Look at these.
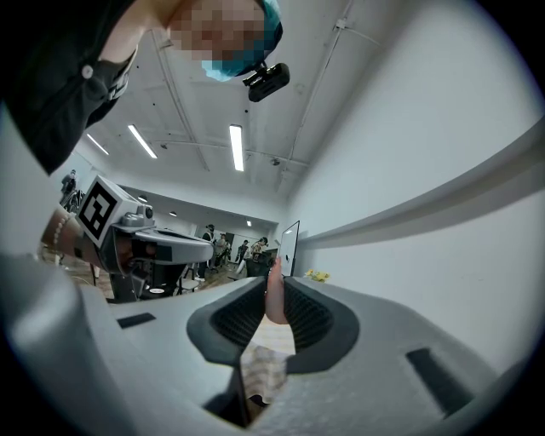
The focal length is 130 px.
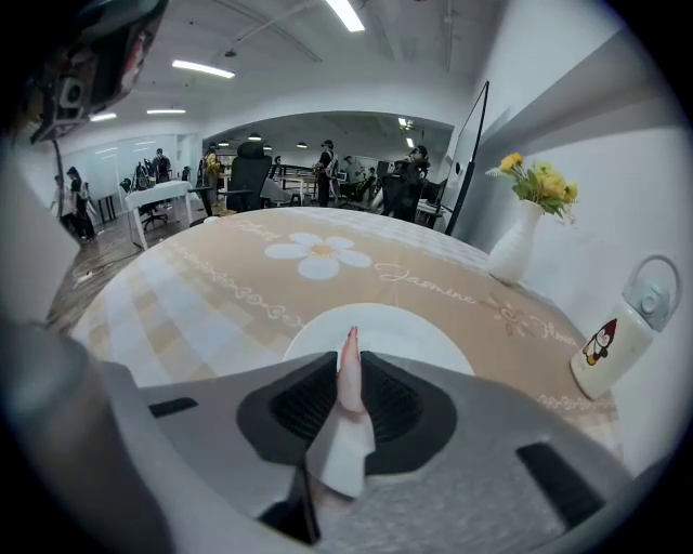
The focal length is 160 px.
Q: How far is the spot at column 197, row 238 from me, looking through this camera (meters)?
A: 0.26
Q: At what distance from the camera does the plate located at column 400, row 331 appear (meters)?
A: 0.16
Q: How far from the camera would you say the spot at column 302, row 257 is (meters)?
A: 0.27
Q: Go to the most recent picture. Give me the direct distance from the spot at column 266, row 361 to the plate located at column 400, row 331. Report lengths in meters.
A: 0.13
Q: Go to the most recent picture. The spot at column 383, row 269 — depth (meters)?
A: 0.27
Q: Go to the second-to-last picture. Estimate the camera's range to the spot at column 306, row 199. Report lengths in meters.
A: 2.29
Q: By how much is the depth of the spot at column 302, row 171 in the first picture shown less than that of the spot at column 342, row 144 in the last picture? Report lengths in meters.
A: 1.20
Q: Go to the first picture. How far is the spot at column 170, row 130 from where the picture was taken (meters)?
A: 2.58
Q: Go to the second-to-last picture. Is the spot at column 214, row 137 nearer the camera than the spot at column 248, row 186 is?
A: yep
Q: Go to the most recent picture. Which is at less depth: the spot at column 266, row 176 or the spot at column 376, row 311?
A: spot at column 376, row 311
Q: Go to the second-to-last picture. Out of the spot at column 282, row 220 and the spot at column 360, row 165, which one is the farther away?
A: spot at column 282, row 220
